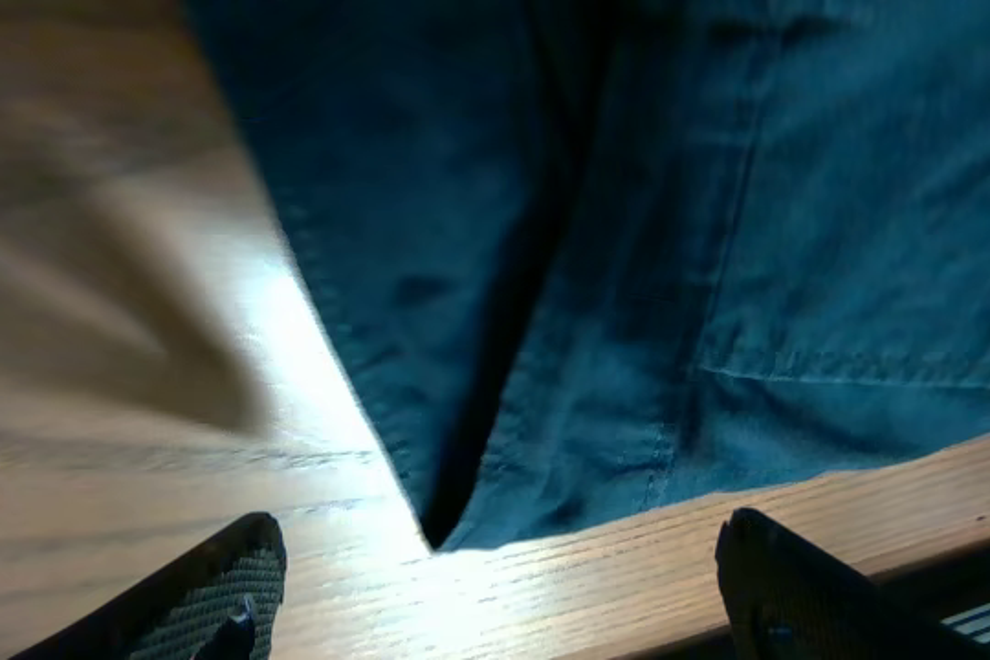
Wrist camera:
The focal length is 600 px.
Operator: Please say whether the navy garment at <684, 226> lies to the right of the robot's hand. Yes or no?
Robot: yes
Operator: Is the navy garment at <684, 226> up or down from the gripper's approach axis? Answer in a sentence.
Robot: In the tool frame, the vertical direction toward the navy garment at <684, 226> is up.
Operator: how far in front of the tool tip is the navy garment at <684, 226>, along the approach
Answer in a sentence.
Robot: Projected onto the approach axis, the distance from the fingertips to the navy garment at <684, 226> comes to 3.1 centimeters.
